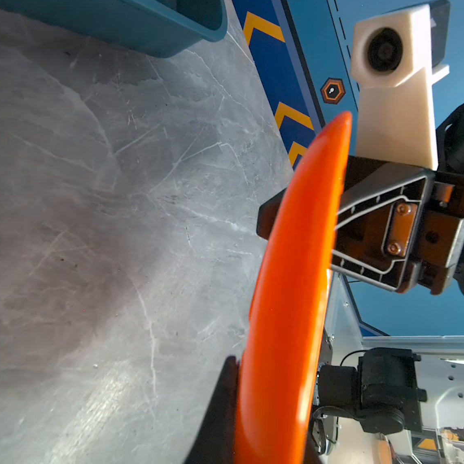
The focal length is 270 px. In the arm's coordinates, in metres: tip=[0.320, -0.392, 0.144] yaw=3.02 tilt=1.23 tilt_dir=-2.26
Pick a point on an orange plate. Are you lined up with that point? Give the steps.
Orange plate: at (279, 361)
Spot straight below the gripper: (62, 368)
Gap right in the image ~ -0.026 m (measured parallel to the ground, though from here the point appears right of the landing spot)
Gap up in the image ~ 0.004 m
Image right, in the arm's axes = (cos(yaw), sin(yaw)) = (cos(3.02), sin(3.02)) = (-0.993, 0.121)
Image up, in the arm's axes = (-sin(yaw), cos(yaw)) = (-0.121, -0.993)
Move = gap right * image right + gap up * image up = -0.026 * (-0.993, 0.121) + 0.004 * (-0.121, -0.993) = (0.025, -0.007) m
Target = tip + move = (0.320, -0.392) + (0.025, -0.007) = (0.345, -0.399) m
Length of the move = sqrt(0.025**2 + (-0.007)**2) = 0.026 m
Lined up (within 0.02 m)? 0.026 >= 0.02, so no
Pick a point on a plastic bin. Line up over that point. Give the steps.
Plastic bin: at (97, 7)
Spot straight below the gripper: (62, 368)
Gap right in the image ~ -0.057 m (measured parallel to the ground, though from here the point appears right of the landing spot)
Gap up in the image ~ 0.191 m
Image right, in the arm's axes = (cos(yaw), sin(yaw)) = (cos(3.02), sin(3.02)) = (-0.993, 0.121)
Image up, in the arm's axes = (-sin(yaw), cos(yaw)) = (-0.121, -0.993)
Move = gap right * image right + gap up * image up = -0.057 * (-0.993, 0.121) + 0.191 * (-0.121, -0.993) = (0.033, -0.197) m
Target = tip + move = (0.320, -0.392) + (0.033, -0.197) = (0.353, -0.589) m
Length of the move = sqrt(0.033**2 + (-0.197)**2) = 0.200 m
Already lined up (within 0.02 m)? 0.200 >= 0.02, so no
